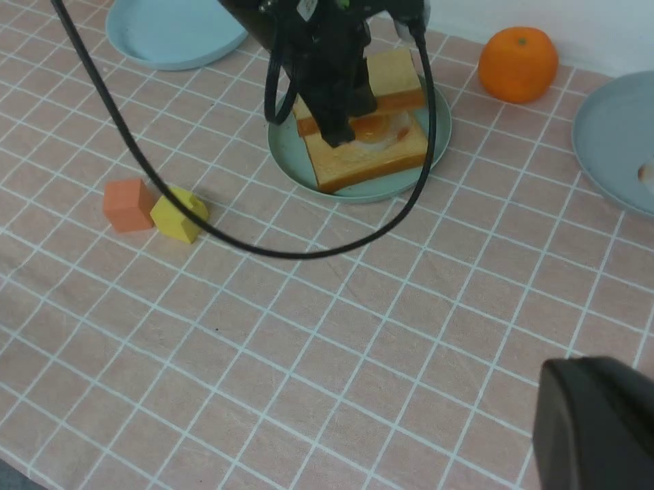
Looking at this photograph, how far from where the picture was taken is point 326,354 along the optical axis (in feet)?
1.682

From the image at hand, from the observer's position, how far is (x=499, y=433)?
0.461 meters

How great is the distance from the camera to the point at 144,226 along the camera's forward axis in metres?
0.603

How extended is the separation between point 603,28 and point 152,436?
572mm

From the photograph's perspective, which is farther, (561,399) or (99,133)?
(99,133)

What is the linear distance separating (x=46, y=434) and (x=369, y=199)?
341mm

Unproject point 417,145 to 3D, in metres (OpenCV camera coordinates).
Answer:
(0.088, -0.097, 0.600)

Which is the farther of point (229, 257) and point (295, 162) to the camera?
point (295, 162)

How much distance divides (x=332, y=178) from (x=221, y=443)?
0.260 metres

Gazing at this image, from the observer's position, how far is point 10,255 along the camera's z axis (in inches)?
23.99

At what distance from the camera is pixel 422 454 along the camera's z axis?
0.459 metres

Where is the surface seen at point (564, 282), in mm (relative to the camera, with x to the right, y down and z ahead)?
(202, 32, 523)

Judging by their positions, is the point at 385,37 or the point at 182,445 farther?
the point at 385,37

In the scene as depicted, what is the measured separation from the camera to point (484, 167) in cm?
60.1

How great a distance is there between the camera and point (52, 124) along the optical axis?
706mm

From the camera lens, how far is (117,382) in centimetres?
52.0

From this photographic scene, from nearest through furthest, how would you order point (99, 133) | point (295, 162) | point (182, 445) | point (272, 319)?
point (182, 445) → point (272, 319) → point (295, 162) → point (99, 133)

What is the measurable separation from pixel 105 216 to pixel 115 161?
73 mm

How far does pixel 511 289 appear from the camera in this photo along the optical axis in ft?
1.725

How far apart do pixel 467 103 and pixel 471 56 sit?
7.3 centimetres

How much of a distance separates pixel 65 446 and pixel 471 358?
1.089 ft

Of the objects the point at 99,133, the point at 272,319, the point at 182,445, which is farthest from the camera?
the point at 99,133

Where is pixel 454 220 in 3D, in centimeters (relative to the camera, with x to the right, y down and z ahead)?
(11.8, -2.2, 57.2)
